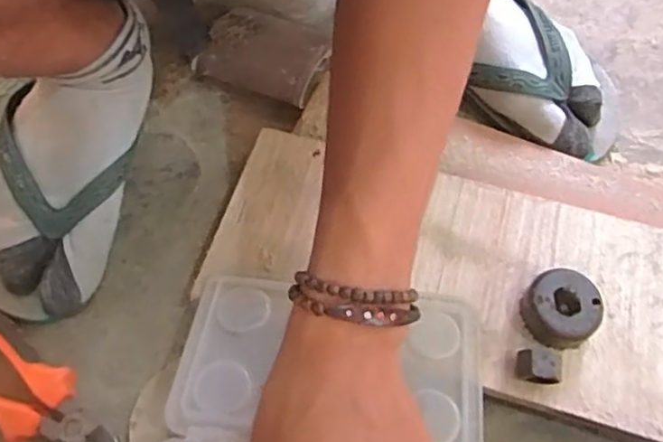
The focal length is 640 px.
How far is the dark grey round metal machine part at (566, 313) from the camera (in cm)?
36.6
